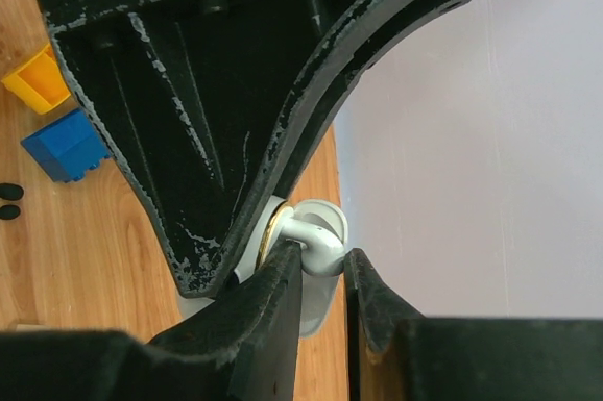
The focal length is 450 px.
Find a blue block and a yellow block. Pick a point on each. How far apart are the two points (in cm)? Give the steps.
Blue block: at (66, 147), depth ≈ 33.5 cm
Yellow block: at (35, 82), depth ≈ 31.0 cm
Offset in the image plane ≈ 4.3 cm
Depth offset = 33.5 - 31.0 = 2.5 cm
Distance = sqrt(offset in the image plane^2 + depth offset^2) = sqrt(4.3^2 + 2.5^2) = 5.0 cm
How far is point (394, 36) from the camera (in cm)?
13.1
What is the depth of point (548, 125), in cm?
54.9
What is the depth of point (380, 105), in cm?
66.8
